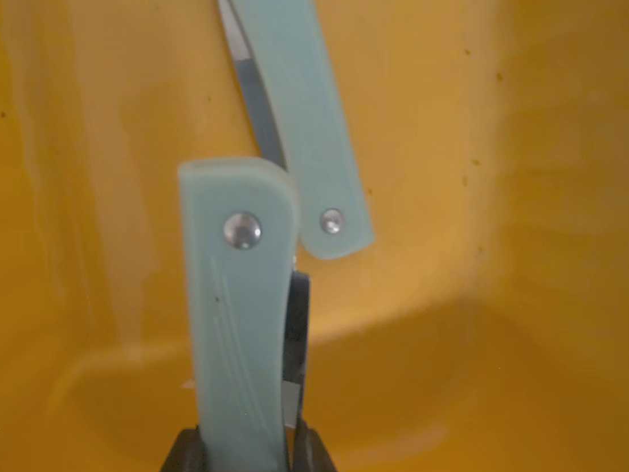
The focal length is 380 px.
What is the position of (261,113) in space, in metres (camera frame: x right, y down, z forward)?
(-0.018, -0.036, 0.120)

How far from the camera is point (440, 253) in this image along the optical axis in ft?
0.507

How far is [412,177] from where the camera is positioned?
144mm

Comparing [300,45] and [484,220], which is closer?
[300,45]

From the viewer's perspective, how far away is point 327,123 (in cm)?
12.4

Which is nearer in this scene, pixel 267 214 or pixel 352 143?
pixel 267 214

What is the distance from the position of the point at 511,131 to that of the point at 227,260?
11.3 centimetres

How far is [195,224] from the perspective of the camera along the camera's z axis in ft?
0.223

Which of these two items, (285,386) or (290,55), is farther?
(290,55)

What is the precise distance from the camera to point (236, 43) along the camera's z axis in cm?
11.5

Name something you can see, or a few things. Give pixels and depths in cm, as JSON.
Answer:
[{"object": "teal fruit knife", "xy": [236, 318], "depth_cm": 7.6}]

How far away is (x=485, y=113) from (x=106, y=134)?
13.1 centimetres

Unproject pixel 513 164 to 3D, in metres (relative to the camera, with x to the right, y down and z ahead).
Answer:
(0.066, -0.023, 0.142)

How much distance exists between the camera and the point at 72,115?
116 mm

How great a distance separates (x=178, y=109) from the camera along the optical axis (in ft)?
0.400

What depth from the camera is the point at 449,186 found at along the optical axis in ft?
0.487

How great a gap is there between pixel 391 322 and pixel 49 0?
15.9 centimetres
